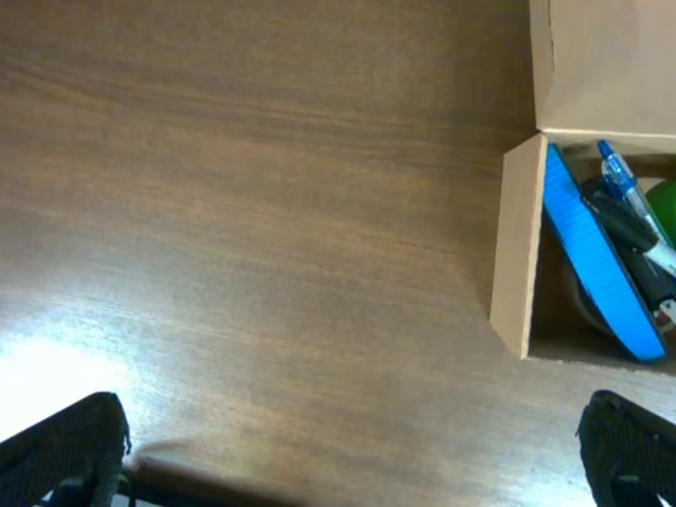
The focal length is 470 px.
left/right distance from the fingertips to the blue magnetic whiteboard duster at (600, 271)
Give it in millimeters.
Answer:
right: 147 millimeters
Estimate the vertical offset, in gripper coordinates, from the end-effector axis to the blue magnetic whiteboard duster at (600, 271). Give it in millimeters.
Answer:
down: 66 millimeters
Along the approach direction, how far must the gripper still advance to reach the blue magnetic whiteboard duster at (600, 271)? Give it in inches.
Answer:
~7.1 inches
